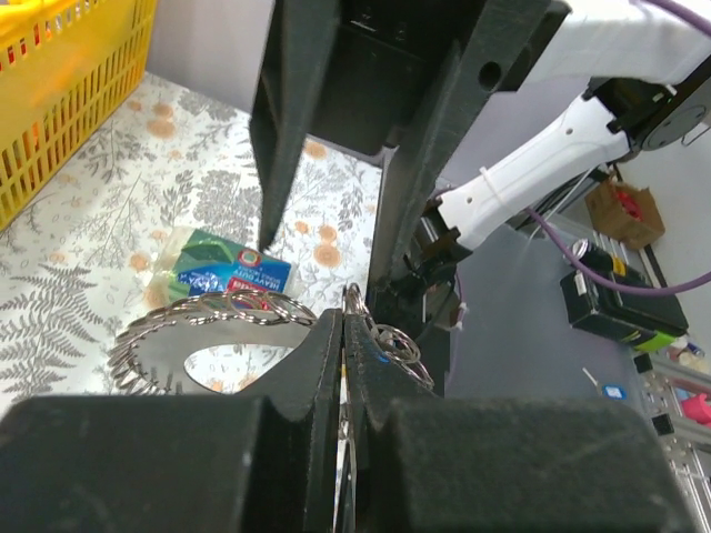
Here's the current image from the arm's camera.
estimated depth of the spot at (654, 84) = 38 centimeters
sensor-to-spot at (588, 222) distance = 257 centimeters
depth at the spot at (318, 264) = 60 centimeters
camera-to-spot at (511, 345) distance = 66 centimeters
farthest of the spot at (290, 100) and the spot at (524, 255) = the spot at (524, 255)
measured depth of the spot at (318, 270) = 59 centimeters
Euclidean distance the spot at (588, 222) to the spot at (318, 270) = 248 centimeters
